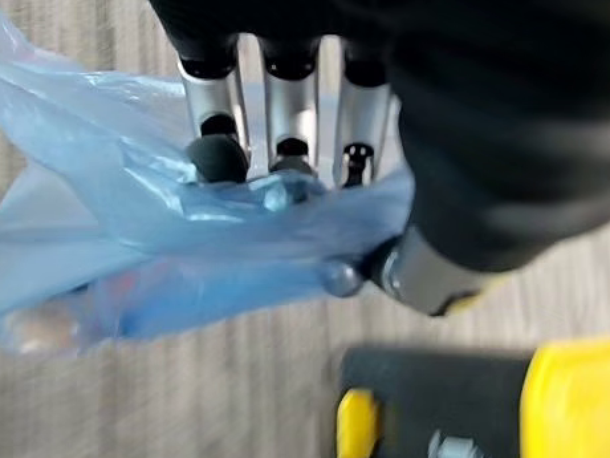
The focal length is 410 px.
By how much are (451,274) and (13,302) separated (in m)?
0.179

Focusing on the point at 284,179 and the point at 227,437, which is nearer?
the point at 284,179

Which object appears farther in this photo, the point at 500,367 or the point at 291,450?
the point at 291,450

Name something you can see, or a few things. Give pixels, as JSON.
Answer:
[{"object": "bag", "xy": [127, 239]}, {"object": "can", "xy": [500, 438]}]

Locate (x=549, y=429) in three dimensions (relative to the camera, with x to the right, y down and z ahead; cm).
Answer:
(30.7, 25.3, 49.0)

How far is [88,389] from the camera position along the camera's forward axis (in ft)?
1.986

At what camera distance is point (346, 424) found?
80.4cm

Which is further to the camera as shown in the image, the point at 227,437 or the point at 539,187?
the point at 227,437

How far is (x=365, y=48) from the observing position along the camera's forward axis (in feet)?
0.283

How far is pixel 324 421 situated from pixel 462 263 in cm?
79.2

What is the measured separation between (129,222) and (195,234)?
24mm

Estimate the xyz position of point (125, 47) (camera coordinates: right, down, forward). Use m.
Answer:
(-0.274, -0.282, 0.684)

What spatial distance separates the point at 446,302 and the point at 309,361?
73.1 centimetres

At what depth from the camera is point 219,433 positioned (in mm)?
688

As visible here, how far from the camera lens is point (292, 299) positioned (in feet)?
0.447

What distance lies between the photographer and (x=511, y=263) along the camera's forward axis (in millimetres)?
75

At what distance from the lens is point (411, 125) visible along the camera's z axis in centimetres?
6.5

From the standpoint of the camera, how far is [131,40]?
27.14 inches
